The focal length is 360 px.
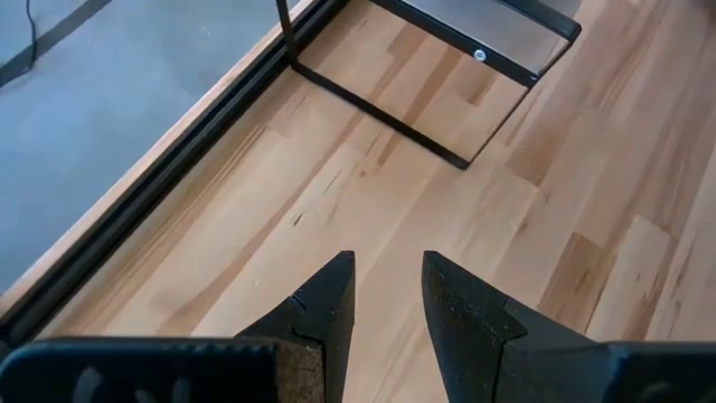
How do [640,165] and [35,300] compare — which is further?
[640,165]

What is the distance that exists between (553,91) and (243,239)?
34.9cm

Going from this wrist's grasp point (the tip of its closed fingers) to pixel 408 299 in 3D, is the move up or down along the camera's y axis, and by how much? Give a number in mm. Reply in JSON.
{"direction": "down", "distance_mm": 60}

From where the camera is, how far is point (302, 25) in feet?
1.23

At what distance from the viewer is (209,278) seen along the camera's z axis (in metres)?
0.30

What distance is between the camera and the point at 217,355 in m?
0.03

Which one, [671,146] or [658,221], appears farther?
[671,146]

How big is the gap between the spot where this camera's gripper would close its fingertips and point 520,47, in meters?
0.17

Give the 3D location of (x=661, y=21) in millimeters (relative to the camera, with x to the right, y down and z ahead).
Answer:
(359, -218, 427)

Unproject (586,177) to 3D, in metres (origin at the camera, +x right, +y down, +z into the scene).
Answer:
(0.221, -0.027, 0.351)

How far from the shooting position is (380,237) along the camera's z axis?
320 millimetres

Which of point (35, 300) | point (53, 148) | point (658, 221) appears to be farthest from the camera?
point (53, 148)

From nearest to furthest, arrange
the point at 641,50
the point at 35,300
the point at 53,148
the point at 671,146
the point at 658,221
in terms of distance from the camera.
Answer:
the point at 35,300
the point at 658,221
the point at 671,146
the point at 641,50
the point at 53,148

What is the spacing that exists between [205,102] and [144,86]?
4.091 ft

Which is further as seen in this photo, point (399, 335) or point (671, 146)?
point (671, 146)

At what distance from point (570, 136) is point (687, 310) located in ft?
0.61

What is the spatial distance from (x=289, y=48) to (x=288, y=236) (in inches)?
7.21

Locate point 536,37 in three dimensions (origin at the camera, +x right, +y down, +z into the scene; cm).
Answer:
(10.3, -9.7, 20.9)

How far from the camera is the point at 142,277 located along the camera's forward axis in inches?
11.74

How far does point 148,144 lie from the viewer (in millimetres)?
1266

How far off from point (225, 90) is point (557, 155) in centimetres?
32.9

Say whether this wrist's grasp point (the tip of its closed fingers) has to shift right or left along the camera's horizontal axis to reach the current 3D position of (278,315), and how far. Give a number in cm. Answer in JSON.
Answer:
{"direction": "left", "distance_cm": 2.5}

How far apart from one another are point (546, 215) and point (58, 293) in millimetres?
417

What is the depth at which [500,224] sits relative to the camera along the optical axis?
33.0 cm

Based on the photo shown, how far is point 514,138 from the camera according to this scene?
1.187 feet

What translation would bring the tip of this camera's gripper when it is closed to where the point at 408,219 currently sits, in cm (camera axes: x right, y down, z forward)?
(3.4, -0.5, 21.7)

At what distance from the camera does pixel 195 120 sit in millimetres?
327
